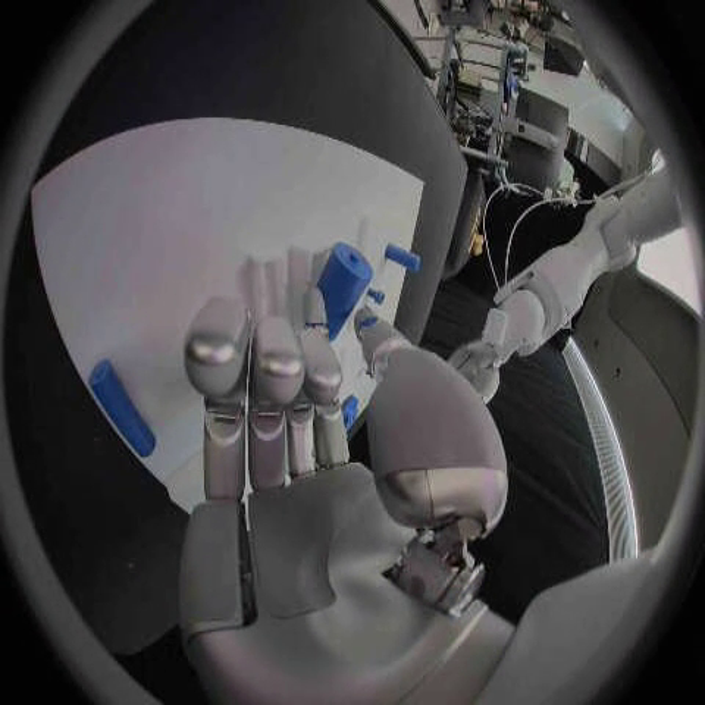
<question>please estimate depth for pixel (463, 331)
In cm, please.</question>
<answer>Roughly 166.5 cm.</answer>
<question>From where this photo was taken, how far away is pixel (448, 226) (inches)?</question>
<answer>Roughly 19.3 in from the viewpoint.</answer>
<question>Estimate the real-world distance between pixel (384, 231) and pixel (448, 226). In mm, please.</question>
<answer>Around 414 mm, point to point.</answer>
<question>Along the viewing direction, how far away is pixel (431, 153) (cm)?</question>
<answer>Somewhere near 23.8 cm.</answer>
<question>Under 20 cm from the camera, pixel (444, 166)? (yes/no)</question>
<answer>no</answer>
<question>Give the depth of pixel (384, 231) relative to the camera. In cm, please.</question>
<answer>The camera is 21.5 cm from pixel (384, 231).</answer>
